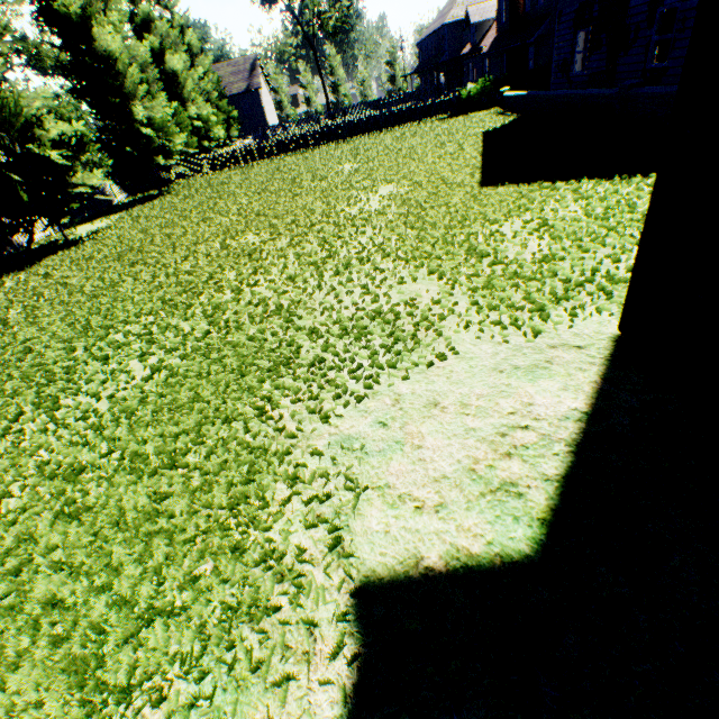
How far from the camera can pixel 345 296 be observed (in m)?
5.50

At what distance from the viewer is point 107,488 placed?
10.6 feet

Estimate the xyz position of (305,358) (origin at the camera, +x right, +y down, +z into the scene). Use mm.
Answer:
(-652, -7, 4305)

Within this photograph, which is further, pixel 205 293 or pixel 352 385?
pixel 205 293

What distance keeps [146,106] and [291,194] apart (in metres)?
14.8

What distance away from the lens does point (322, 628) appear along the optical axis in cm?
208

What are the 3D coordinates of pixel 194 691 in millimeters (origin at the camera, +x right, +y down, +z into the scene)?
(-874, 1764, 1910)

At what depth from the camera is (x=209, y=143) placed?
30.3 m

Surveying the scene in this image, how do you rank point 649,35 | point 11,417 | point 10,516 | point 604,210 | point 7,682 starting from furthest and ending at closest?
point 649,35, point 604,210, point 11,417, point 10,516, point 7,682

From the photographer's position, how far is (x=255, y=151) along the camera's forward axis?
88.6ft

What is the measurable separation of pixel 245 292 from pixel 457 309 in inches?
148

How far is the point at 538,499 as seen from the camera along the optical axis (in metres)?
2.42

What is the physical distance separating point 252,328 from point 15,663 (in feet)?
12.7

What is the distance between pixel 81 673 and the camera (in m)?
2.09

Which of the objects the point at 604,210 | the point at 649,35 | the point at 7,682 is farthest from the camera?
the point at 649,35

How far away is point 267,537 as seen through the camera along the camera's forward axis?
2.56m

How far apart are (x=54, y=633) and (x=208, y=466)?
4.41 ft

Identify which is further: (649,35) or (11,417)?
(649,35)

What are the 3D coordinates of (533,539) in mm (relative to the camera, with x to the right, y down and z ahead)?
(1075, 1117, 2227)

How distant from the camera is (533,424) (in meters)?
2.91

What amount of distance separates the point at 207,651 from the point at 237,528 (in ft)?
2.48

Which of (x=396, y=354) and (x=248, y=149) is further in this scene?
(x=248, y=149)

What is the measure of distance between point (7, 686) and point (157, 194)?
997 inches
